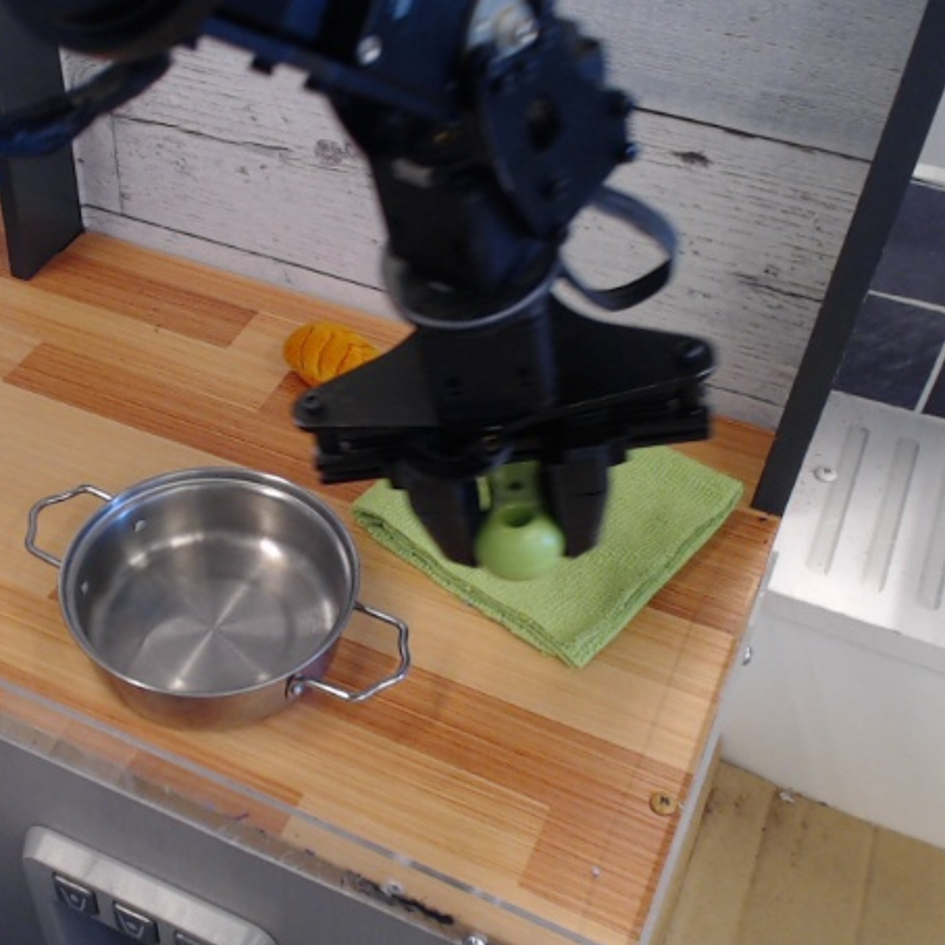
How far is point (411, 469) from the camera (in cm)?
32.2
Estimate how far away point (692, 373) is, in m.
0.30
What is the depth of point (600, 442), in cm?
31.2
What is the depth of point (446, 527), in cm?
34.1
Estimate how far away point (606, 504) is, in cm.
33.0
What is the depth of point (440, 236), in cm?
25.9
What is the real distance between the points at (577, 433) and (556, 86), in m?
0.10
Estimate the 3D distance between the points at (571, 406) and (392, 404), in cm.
4.4
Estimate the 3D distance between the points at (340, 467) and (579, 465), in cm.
6.2
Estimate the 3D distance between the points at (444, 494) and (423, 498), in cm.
0.6
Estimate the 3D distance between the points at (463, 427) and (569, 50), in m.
0.10
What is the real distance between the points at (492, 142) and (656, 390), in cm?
9.8
